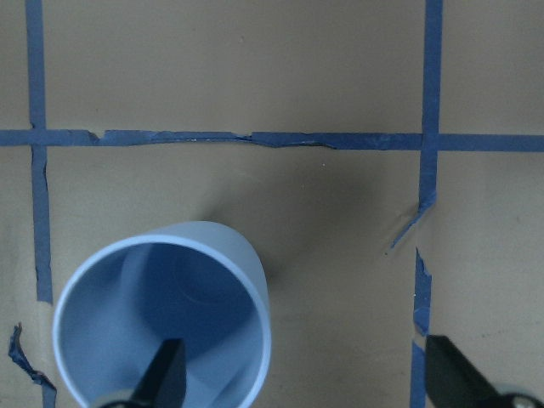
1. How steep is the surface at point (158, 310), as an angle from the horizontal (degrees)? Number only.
80
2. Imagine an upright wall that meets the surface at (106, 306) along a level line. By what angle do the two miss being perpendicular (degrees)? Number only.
90
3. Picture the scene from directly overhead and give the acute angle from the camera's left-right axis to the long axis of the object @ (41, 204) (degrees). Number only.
89
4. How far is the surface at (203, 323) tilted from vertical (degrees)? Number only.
13
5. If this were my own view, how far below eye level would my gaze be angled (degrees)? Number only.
84
